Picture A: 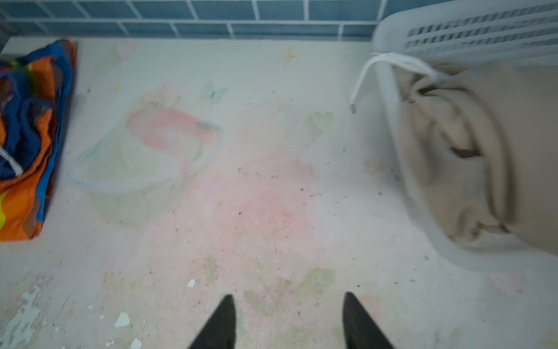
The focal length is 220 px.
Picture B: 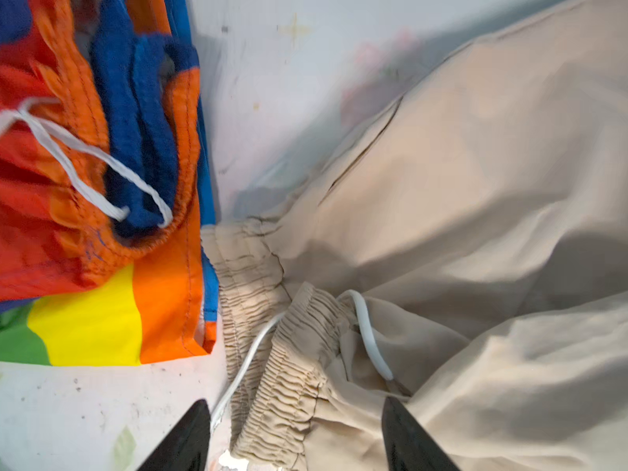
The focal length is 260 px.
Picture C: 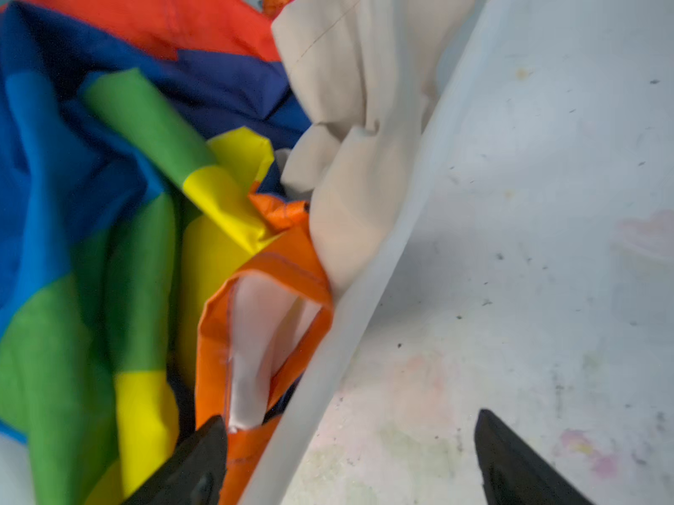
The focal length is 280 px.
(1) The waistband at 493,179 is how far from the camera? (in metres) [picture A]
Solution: 0.166
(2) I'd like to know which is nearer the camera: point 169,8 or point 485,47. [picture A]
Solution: point 485,47
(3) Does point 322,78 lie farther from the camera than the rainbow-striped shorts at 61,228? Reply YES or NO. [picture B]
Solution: YES
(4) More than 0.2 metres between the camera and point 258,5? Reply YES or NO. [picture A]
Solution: YES
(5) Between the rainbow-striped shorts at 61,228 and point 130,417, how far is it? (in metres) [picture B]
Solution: 0.139
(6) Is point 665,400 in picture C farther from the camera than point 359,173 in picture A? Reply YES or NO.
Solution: NO
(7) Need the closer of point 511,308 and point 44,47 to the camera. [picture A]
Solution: point 511,308
